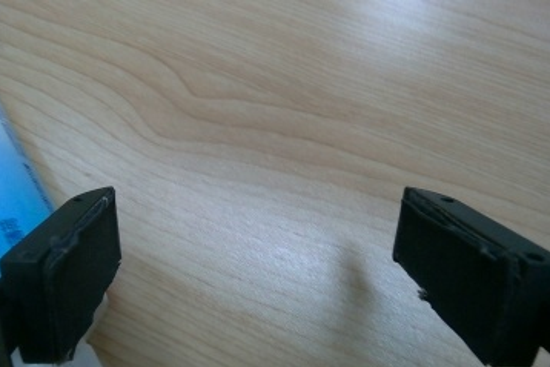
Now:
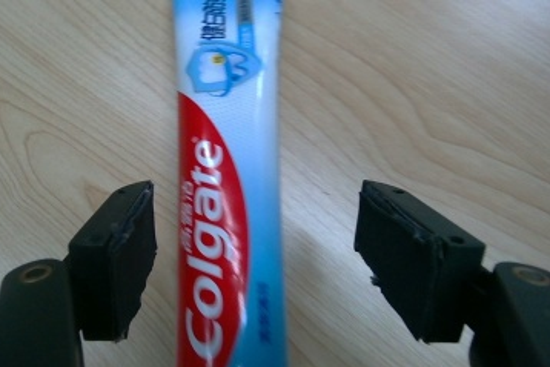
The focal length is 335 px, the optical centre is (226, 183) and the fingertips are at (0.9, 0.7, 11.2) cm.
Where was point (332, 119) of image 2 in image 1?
[93, 101]
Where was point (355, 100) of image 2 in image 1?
[116, 79]
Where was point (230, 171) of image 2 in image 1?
out of view
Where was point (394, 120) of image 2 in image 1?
[156, 89]
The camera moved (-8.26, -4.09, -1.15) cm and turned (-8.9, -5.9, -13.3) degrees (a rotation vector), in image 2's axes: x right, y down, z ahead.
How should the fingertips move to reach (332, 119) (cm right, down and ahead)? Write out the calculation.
Match in image 1: (93, 101)
Lens distortion: small
Corrected for the turn = (93, 101) rotated by (8.9, 5.9, 13.3) degrees = (154, 21)
Disparity in x = 154 - 332 = -178 px
Pixels from centre = 154 - 226 = -72 px
Depth = (focal length · move right - pixels from centre · move ahead) / disparity = (335 · (-8.26) - (-72) · (-1.15)) / (-178) = (-2767.1 - 82.8) / (-178) = -2849.9 / (-178) = 16.0 cm
Right of the camera = (x - centre x) · depth / focal length = (332 - 226) · 16.0 / 335 = 5.1 cm
Down from the camera = (y - centre y) · depth / focal length = (119 - 183) · 16.0 / 335 = -3.1 cm
From the fingertips = (right, down, depth) - fingertips = (5.1, -3.1, 16.0) - (0.9, 0.7, 11.2) = (4.2, -3.8, 4.8) cm
Between the fingers? no
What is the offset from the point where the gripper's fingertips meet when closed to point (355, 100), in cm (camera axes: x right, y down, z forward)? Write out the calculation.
Match in image 1: (116, 79)
Lens distortion: small
Corrected for the turn = (116, 79) rotated by (8.9, 5.9, 13.3) degrees = (181, 2)
Disparity in x = 181 - 355 = -174 px
Pixels from centre = 181 - 226 = -45 px
Depth = (focal length · move right - pixels from centre · move ahead) / disparity = (335 · (-8.26) - (-45) · (-1.15)) / (-174) = (-2767.1 - 51.75) / (-174) = -2818.85 / (-174) = 16.2 cm
Right of the camera = (x - centre x) · depth / focal length = (355 - 226) · 16.2 / 335 = 6.2 cm
Down from the camera = (y - centre y) · depth / focal length = (100 - 183) · 16.2 / 335 = -4.0 cm
From the fingertips = (right, down, depth) - fingertips = (6.2, -4.0, 16.2) - (0.9, 0.7, 11.2) = (5.3, -4.7, 5.0) cm
Between the fingers? no
